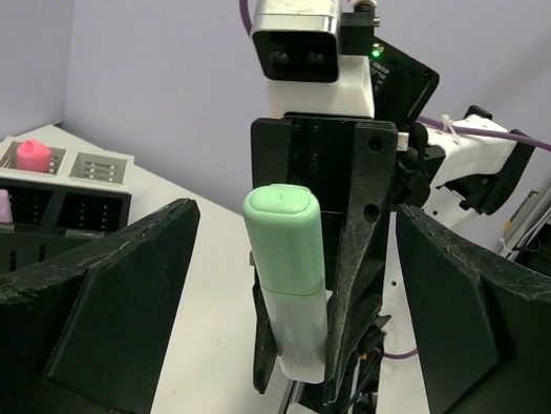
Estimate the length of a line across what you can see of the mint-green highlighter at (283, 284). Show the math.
Real span ≈ 2.2 cm
Edge pixels: (262, 286), (324, 281)
Apparent span = √((324 − 262)² + (286 − 281)²) = 62 px
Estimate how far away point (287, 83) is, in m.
0.22
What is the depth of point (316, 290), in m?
0.15
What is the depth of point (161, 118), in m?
0.89
